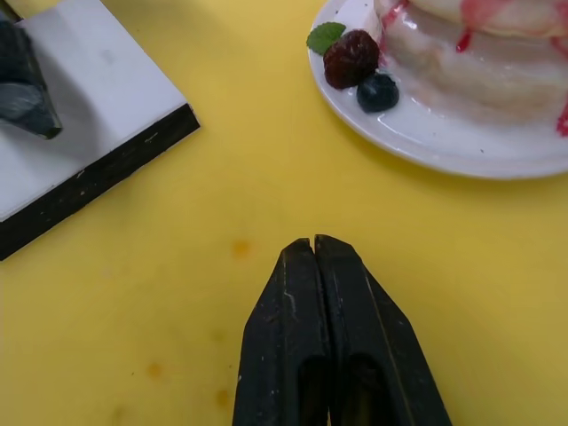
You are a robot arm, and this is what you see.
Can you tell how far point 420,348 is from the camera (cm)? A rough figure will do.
6 cm.
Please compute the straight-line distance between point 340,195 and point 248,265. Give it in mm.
37 mm.
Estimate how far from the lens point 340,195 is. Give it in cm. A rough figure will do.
11 cm.
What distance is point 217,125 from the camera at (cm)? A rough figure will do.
13 cm.
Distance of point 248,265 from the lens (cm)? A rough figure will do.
10 cm.
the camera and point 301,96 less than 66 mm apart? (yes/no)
No.
